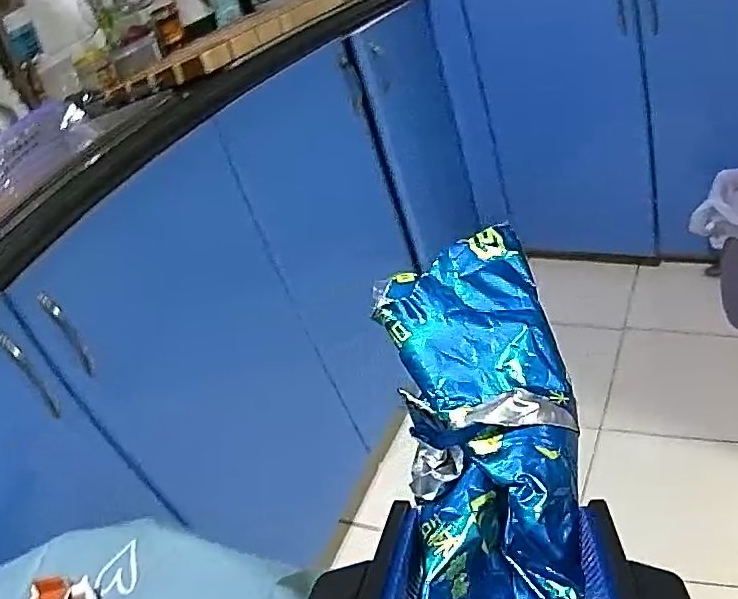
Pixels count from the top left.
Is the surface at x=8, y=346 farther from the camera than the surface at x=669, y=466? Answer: No
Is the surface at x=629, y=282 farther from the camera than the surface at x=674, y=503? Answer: Yes
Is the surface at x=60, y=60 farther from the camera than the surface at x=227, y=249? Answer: Yes
